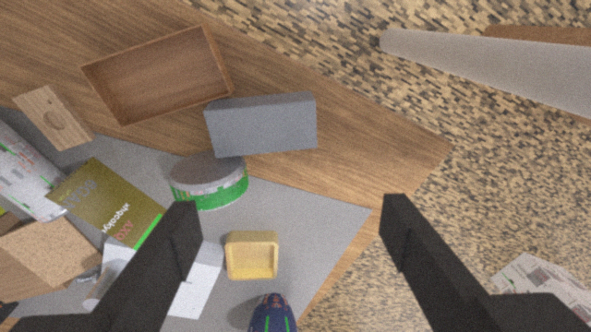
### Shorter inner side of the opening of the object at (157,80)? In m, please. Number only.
0.06

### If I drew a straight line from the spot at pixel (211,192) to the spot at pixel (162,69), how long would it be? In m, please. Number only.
0.14

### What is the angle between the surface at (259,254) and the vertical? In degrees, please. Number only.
90

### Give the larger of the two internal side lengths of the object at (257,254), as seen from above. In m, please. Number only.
0.08

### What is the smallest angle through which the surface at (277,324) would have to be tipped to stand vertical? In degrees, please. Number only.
7

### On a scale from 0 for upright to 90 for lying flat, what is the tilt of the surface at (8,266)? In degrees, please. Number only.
90

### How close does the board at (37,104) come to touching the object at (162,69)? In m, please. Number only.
0.05

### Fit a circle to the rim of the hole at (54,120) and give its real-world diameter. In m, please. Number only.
0.02

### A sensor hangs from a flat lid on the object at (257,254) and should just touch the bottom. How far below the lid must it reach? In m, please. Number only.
0.02

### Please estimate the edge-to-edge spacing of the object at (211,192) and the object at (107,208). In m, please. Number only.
0.08

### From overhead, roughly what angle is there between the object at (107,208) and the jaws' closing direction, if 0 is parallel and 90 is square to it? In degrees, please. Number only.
54

